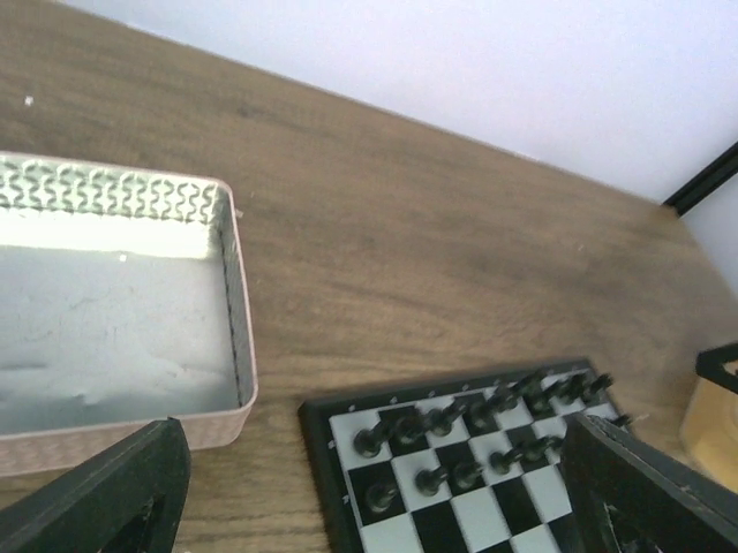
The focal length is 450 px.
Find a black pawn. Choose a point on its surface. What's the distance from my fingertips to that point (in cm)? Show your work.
Where the fingertips would meet: pixel (376, 445), depth ≈ 9.5 cm
Black pawn: pixel (429, 480), depth ≈ 27.3 cm
Forward = object depth - fingertip depth = 27.3 - 9.5 = 17.8 cm
Right of the fingertips ≈ 3.3 cm
Down from the fingertips ≈ 8.7 cm
Distance = √(forward² + right² + down²) = √(17.8² + 3.3² + 8.7²) = 20.1 cm
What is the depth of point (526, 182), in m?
0.62
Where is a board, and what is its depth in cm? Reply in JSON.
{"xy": [516, 512], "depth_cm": 29.0}
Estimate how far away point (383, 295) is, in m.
0.38
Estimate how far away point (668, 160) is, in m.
0.75
